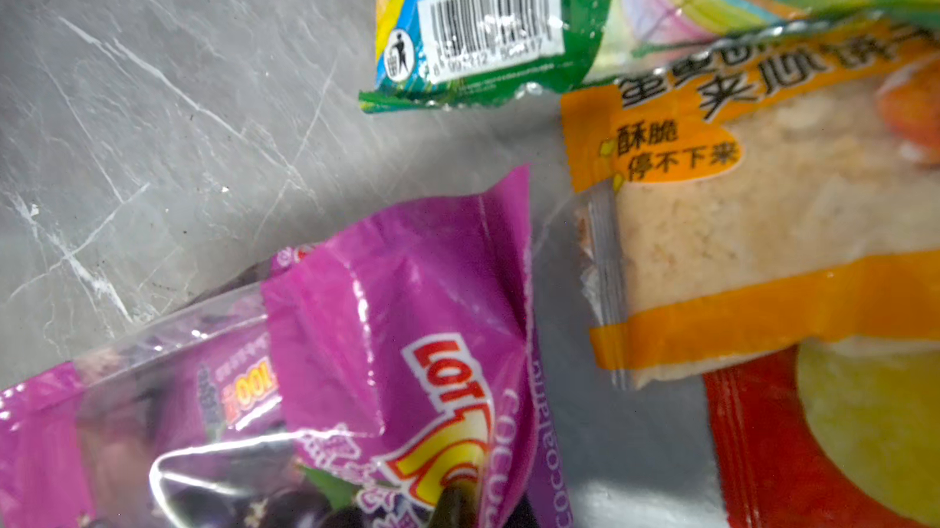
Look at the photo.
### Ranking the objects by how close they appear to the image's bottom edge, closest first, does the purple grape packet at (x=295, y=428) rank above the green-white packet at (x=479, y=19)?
Yes

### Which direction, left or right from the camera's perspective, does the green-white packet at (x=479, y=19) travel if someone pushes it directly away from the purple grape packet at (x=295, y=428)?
Right

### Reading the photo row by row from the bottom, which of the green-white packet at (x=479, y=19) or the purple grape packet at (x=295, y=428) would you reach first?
The purple grape packet

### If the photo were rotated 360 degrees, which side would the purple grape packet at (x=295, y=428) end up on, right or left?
Left

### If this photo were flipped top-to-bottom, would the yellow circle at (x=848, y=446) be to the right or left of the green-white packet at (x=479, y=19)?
Right

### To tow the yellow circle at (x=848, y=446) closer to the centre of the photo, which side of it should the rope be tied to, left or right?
Left

